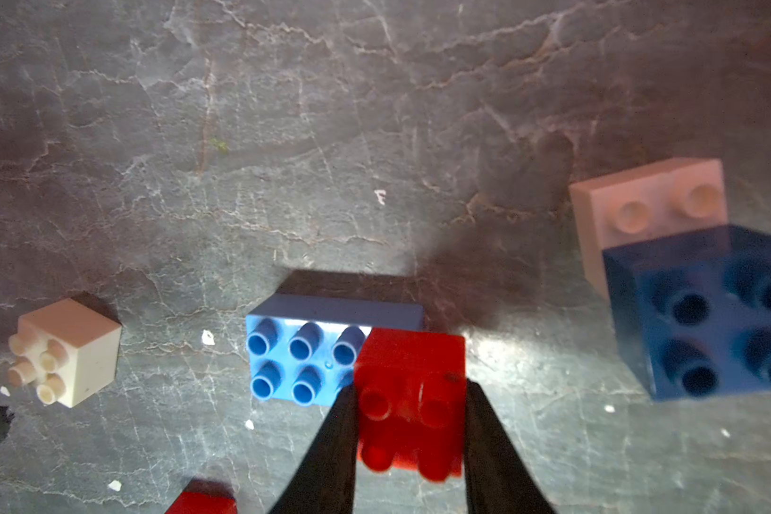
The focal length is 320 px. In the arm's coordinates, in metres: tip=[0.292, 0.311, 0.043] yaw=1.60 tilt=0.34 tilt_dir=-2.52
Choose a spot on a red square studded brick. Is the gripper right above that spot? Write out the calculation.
Red square studded brick: at (411, 359)
Where the gripper would land: (404, 406)
Offset right in the picture ≈ 0.002 m
Offset up in the picture ≈ 0.015 m
Picture right, in the arm's axes = (cos(yaw), sin(yaw)) = (cos(1.60), sin(1.60)) = (-0.029, 1.000)
Picture up, in the arm's axes = (-sin(yaw), cos(yaw)) = (-1.000, -0.029)
Move = offset right × picture right + offset up × picture up = 0.002 × (-0.029, 1.000) + 0.015 × (-1.000, -0.029) = (-0.015, 0.002) m
Goal = tip + move = (0.292, 0.311) + (-0.015, 0.002) = (0.277, 0.313) m
Distance to move = √((-0.015)² + 0.002²) = 0.015 m
Lined up (within 0.02 m)? 0.015 < 0.02, so yes
